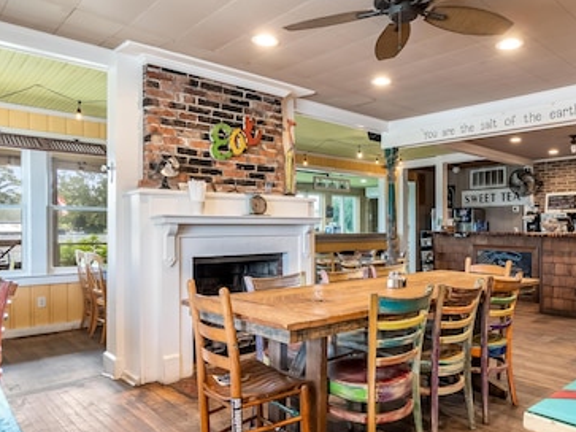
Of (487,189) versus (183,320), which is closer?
(183,320)

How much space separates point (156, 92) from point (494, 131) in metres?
3.49

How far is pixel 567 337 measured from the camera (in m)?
4.80

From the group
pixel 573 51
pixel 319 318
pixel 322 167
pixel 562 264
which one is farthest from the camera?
pixel 322 167

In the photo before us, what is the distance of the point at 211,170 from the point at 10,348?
116 inches

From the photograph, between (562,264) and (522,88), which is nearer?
(522,88)

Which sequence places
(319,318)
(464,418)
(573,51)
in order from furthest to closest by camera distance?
(573,51) > (464,418) > (319,318)

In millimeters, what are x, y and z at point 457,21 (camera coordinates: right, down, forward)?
(932, -1059, 2454)

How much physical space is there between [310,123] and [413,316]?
4.57 m

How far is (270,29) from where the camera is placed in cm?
338

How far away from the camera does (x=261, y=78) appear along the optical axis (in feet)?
14.6

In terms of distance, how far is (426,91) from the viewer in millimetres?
4665

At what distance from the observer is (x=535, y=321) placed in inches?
224

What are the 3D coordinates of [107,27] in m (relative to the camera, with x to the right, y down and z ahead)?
(-1.26, -1.34, 3.57)

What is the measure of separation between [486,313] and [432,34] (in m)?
2.02

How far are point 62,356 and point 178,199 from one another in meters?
2.10

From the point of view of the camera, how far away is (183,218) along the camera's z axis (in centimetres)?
381

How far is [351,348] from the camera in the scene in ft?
9.43

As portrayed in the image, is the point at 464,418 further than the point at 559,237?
No

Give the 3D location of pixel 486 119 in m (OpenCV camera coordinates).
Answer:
(2.25, -1.09, 5.01)

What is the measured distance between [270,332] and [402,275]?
4.74 feet

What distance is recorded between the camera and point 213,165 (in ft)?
14.1

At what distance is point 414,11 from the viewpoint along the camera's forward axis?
7.93ft
